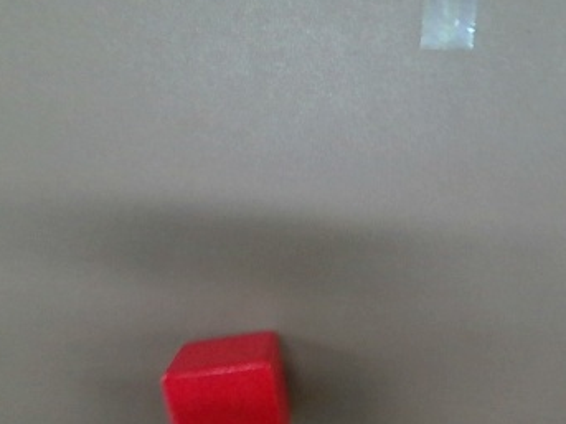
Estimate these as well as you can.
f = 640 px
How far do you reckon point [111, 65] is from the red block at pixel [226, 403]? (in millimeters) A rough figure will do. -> About 164 mm apart.
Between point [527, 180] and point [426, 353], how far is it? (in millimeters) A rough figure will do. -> Just about 98 mm.
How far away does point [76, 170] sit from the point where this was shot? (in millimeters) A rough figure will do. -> It's 312 mm away.
